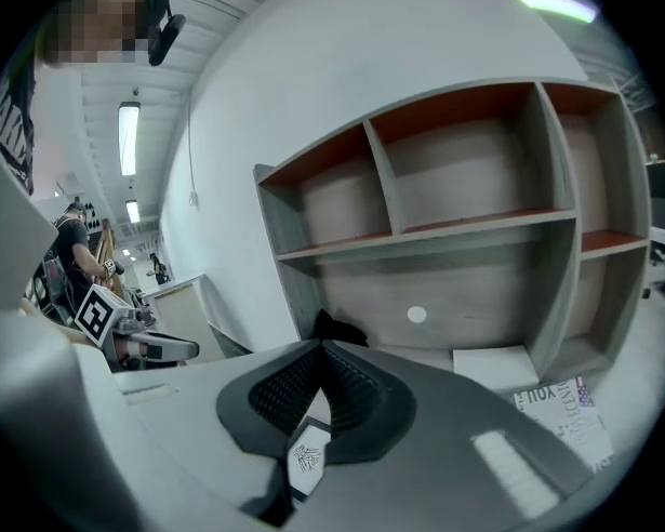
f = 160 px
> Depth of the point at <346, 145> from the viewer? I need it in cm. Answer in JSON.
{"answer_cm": 29.5}
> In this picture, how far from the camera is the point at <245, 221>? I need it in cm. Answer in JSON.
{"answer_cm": 67.8}
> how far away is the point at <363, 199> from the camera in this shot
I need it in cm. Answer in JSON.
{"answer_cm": 38.8}
